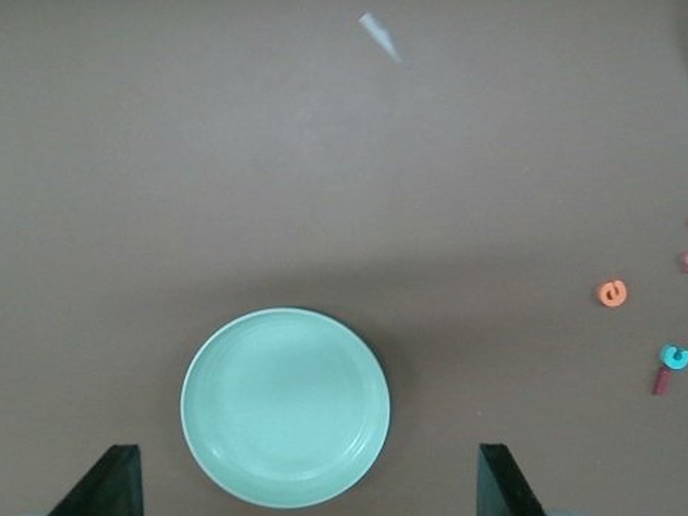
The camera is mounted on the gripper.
1. what's the real distance the spot at (12, 27) to the spot at (149, 421)
I need it in inches. Answer in JSON.
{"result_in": 15.6}
2. How far into the scene is the spot at (149, 421), counting from the camera, in inches? Answer in JSON.
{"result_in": 22.5}
3. For this image, determine the depth of the spot at (599, 396). I need it in inches. Answer in JSON.
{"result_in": 22.5}
4. how far apart the spot at (228, 413) and the spot at (659, 183)
I need it in inches. Answer in JSON.
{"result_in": 18.7}
5. So how far is the spot at (681, 288) from the spot at (599, 396), in inches? Answer in JSON.
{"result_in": 5.2}
6. How far back from the lens is the spot at (228, 413), in inches? Answer in JSON.
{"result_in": 22.2}
7. In this photo, does the spot at (12, 27) lie less than 50 in from the point the shot was taken from? Answer in JSON.
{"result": true}
8. For this image, is the spot at (681, 288) less than 30 in away from the camera? Answer in JSON.
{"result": true}
